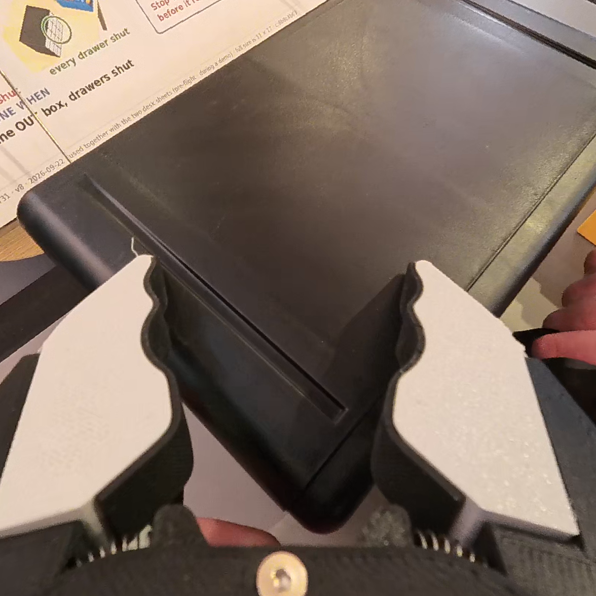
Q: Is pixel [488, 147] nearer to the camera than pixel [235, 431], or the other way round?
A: pixel [235, 431]
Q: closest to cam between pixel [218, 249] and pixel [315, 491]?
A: pixel [315, 491]
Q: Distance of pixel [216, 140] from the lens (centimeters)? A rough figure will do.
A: 17
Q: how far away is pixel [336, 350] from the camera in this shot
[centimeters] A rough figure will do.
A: 13
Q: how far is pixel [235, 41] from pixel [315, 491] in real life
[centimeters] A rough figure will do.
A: 25
